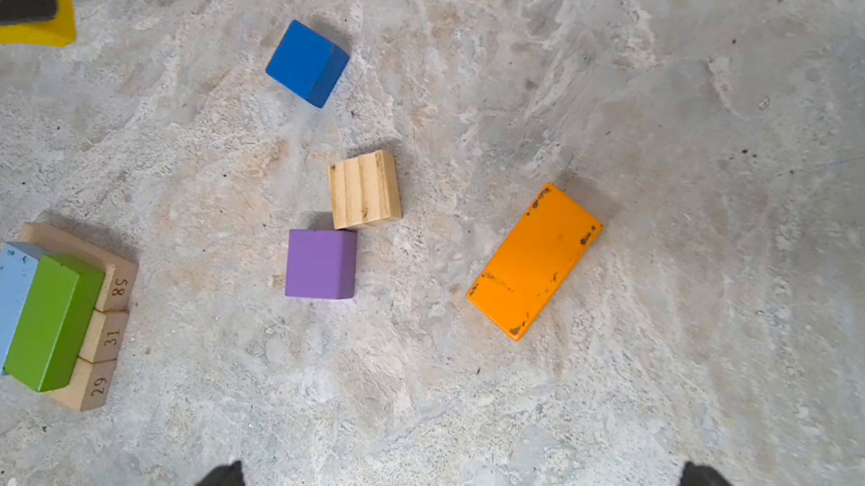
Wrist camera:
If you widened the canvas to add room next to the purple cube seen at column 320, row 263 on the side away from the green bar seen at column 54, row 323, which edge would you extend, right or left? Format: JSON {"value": "right"}
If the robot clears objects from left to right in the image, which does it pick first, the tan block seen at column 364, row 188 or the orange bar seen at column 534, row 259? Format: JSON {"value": "the tan block"}
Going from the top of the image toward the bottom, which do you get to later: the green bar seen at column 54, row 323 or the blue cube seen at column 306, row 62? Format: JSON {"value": "the green bar"}
